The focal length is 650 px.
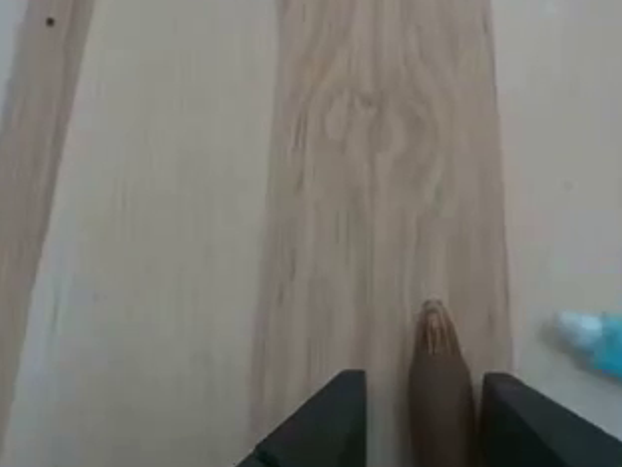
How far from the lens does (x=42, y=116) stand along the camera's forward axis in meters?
0.128

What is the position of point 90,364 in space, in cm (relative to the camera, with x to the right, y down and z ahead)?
(-3.6, 2.1, 10.7)

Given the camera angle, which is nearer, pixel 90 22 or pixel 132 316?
pixel 132 316

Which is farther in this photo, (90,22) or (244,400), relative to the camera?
(90,22)

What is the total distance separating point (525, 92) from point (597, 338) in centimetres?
4.7

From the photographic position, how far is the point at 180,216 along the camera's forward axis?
116 millimetres

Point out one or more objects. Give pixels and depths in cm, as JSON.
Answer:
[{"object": "brown pencil", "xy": [437, 452], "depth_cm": 9.2}]

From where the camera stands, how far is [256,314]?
107mm

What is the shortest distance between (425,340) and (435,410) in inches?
0.44

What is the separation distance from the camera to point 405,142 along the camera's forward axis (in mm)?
116

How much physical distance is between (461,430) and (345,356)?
0.021m

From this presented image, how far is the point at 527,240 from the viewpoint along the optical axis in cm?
10.6

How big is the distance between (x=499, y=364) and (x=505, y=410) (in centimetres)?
1.2

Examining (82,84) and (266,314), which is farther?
(82,84)

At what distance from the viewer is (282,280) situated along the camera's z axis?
10.9cm

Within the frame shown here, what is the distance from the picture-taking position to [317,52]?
0.126 meters

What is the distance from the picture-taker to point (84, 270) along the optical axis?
11.4cm

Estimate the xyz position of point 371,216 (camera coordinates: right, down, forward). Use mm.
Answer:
(11, -3, 111)
